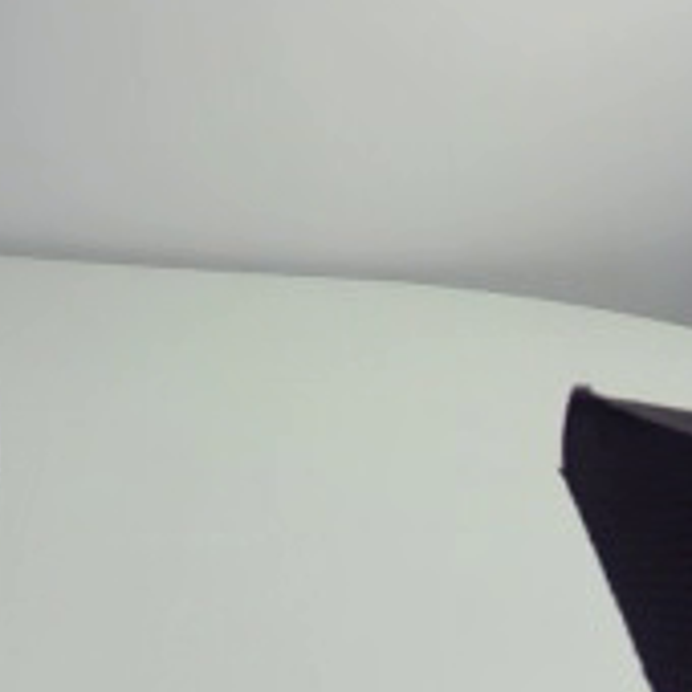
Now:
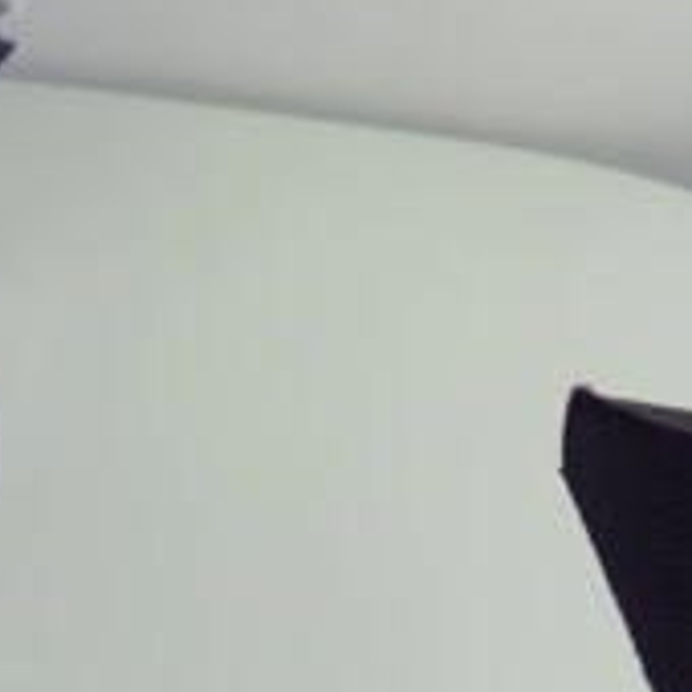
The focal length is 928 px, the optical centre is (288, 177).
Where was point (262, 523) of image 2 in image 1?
[129, 544]
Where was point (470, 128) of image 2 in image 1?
[322, 259]
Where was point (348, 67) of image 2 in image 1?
[203, 211]
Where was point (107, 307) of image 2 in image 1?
out of view
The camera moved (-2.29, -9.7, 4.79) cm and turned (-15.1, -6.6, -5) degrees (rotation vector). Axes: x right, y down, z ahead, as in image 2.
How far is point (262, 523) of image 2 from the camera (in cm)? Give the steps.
In image 1: (129, 544)
Lens distortion: too large to triangulate
Depth ≈ 38.2 cm
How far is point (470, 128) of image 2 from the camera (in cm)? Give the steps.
In image 1: (322, 259)
Lens distortion: small
Corrected for the turn = (322, 259) rotated by (15.1, 6.6, 5) degrees = (435, 20)
Shift in y = 20 - 128 = -108 px
Pixels from centre = 20 - 177 = -157 px
Depth = (focal length × move down - pixels from centre × move ahead) / shift = (928 × (-9.7) - (-157) × 4.79) / (-108) = (-9001.6 - (-752.03)) / (-108) = -8249.57 / (-108) = 76.4 cm
